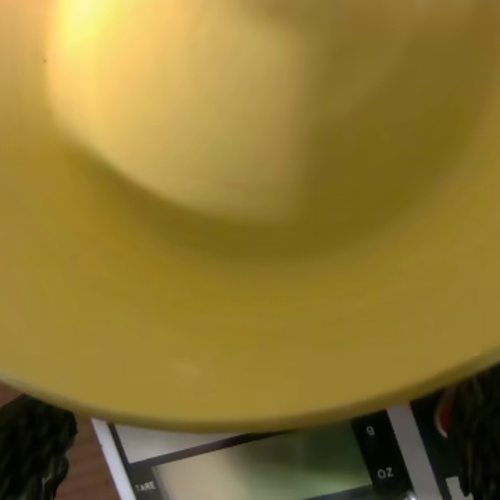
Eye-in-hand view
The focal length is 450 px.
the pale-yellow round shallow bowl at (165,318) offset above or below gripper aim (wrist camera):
up 3.5 centimetres
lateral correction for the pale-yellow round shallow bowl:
left
